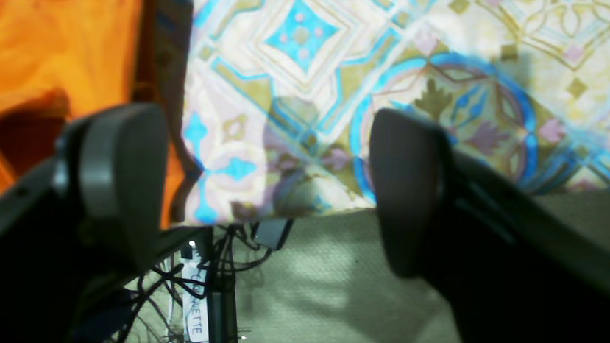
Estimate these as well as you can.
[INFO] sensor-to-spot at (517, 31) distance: 20.6 centimeters
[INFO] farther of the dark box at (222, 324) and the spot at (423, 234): The dark box at (222, 324)
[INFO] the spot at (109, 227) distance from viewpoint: 7.7 centimeters
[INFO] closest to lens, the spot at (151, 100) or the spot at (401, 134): The spot at (401, 134)
